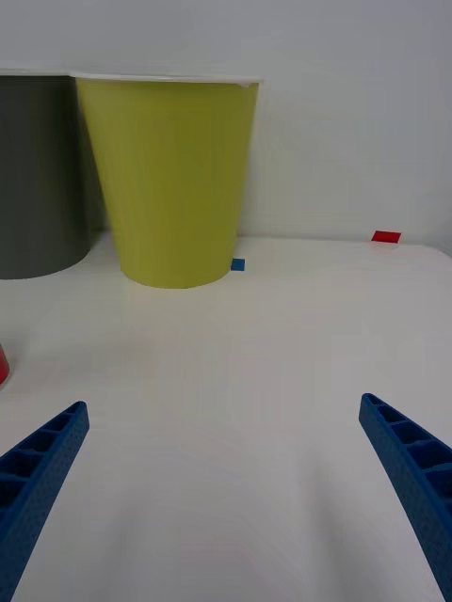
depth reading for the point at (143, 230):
16.4 in.
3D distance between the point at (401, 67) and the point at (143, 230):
15.5 in.
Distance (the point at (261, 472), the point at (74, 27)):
21.7 in.
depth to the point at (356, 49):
18.2 in.
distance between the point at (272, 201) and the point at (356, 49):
8.6 in.
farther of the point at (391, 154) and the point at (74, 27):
The point at (391, 154).
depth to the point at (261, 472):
10.1 in.
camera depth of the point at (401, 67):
18.6 in.
